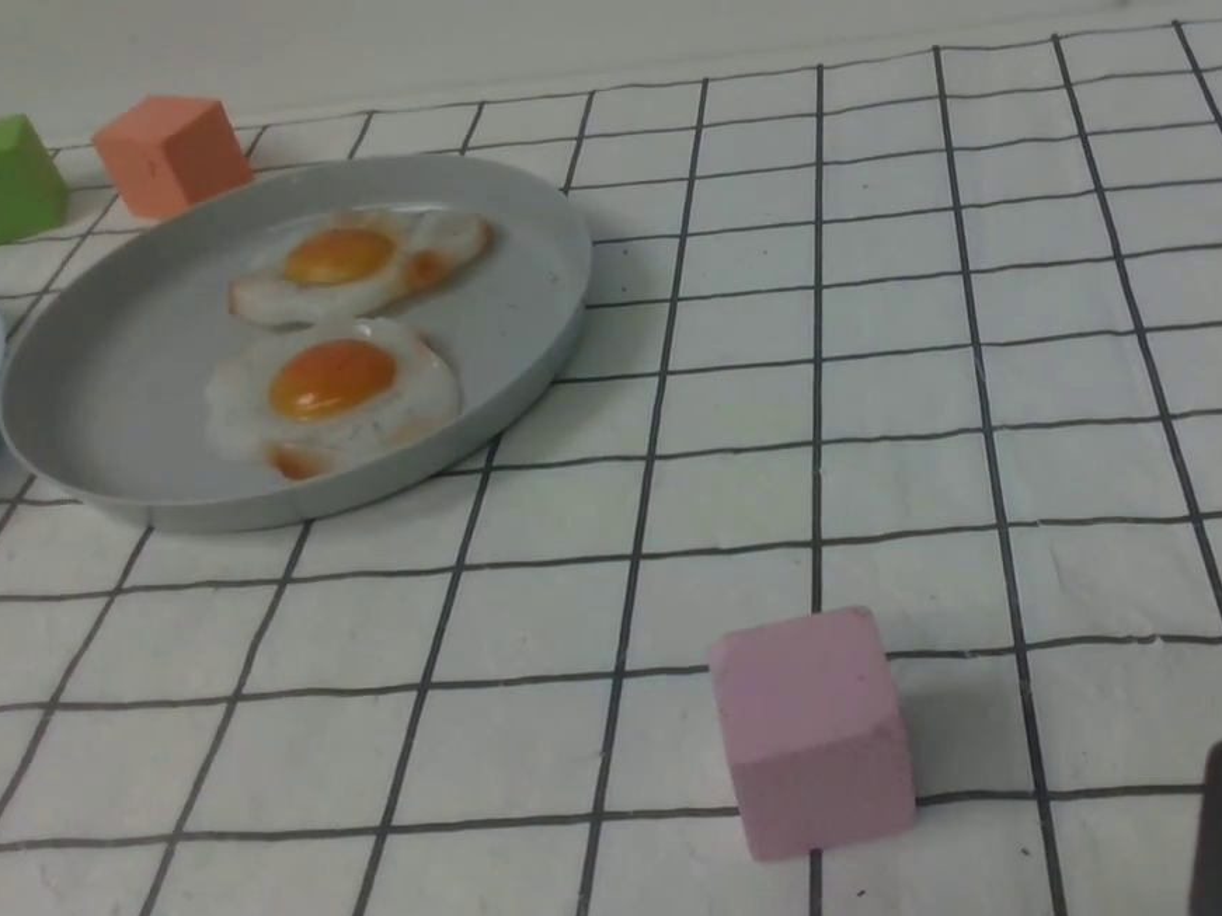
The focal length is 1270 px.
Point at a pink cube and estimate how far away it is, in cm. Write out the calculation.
Position in the image: (814, 728)
Edge pixels: (787, 620), (839, 845)
Size in the image = √((839 − 787)² + (845 − 620)²) = 231 px
True size ≈ 4.7 cm
Depth = focal length × true size / size in the image = 1270 × 4.7 / 231 = 25.8 cm
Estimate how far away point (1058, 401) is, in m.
0.356
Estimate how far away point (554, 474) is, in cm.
36.1
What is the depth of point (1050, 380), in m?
0.363
